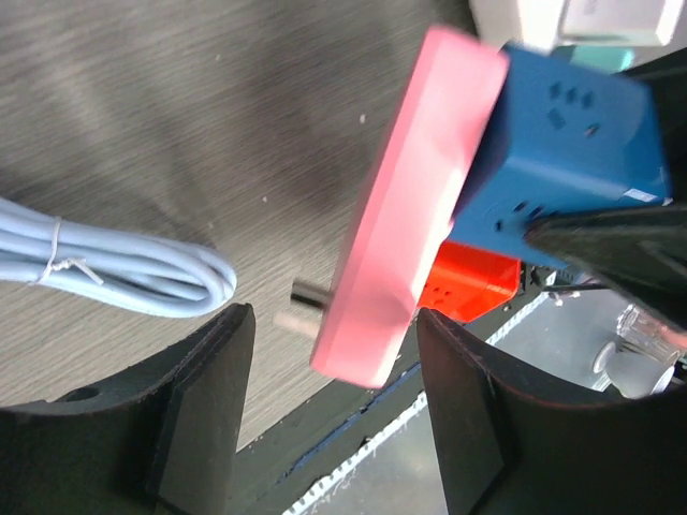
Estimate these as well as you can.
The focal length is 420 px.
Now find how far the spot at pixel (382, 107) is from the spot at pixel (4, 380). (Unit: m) 0.254
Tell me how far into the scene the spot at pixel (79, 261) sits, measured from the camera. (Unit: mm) 168
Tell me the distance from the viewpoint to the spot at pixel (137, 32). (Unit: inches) 7.0
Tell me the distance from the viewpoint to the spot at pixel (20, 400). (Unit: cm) 20.9
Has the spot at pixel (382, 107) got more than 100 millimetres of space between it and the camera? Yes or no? Yes.
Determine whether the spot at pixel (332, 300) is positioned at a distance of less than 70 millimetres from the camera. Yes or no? No.
